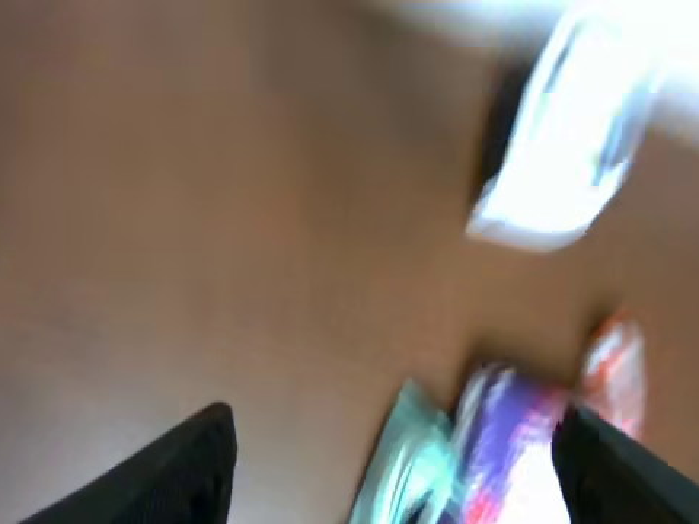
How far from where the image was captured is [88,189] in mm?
321

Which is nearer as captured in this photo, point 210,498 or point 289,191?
point 210,498

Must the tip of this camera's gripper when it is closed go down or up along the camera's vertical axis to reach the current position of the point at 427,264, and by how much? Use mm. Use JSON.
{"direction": "up", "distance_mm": 32}

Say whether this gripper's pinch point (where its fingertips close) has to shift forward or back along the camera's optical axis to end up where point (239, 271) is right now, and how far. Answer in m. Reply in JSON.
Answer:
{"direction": "forward", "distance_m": 0.241}

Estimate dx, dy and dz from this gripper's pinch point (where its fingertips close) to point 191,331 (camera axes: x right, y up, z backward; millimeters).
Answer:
(-112, -12, -231)

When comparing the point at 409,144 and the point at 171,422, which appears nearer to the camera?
the point at 171,422

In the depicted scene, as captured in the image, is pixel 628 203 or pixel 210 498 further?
pixel 628 203

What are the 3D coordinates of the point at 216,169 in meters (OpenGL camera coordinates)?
(-0.092, 0.064, -0.339)

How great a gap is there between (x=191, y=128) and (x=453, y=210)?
0.667ft

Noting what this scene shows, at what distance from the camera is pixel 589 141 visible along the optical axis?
0.323m

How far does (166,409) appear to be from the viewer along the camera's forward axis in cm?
31.9

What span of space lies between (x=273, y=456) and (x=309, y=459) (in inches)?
1.00

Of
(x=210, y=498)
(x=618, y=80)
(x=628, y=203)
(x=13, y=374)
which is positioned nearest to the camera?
(x=210, y=498)

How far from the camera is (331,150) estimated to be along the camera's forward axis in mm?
359

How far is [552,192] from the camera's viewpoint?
326mm

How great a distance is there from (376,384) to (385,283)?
76mm

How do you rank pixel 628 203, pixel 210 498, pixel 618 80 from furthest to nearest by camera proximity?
pixel 628 203 → pixel 618 80 → pixel 210 498

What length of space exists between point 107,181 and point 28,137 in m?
0.052

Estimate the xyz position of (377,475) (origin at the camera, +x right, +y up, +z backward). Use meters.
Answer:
(0.021, -0.151, -0.334)

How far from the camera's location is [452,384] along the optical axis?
0.363 metres

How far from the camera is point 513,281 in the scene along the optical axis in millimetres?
384

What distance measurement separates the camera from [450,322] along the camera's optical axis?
36.8cm

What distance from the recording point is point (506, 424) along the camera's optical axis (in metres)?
0.311

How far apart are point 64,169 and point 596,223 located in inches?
16.35

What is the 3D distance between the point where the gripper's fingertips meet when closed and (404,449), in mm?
253

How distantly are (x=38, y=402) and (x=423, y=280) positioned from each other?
26.4 cm

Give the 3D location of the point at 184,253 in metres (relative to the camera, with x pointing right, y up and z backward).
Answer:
(-0.110, 0.005, -0.329)
